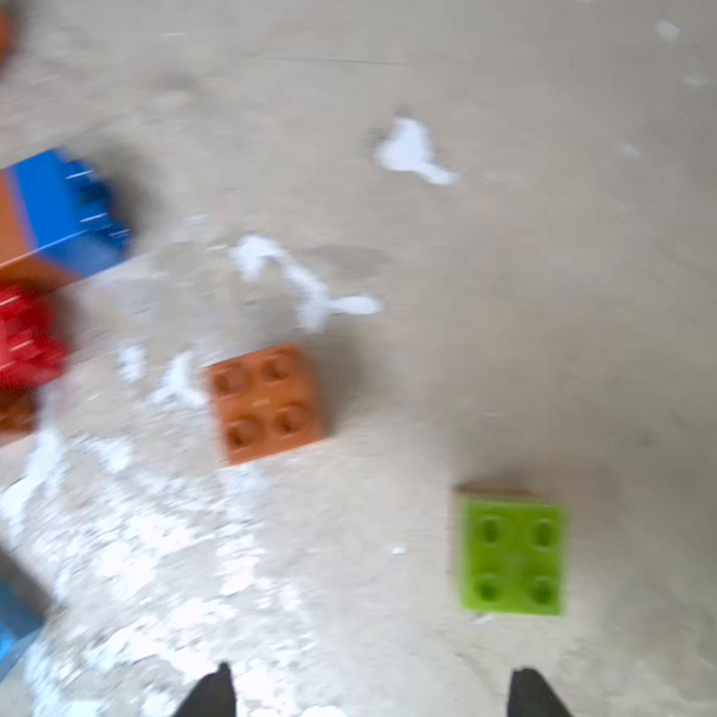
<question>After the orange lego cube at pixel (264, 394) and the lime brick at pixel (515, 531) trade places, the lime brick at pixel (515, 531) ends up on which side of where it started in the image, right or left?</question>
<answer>left</answer>
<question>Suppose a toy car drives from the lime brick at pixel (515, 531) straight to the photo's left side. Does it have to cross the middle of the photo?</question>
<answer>yes</answer>
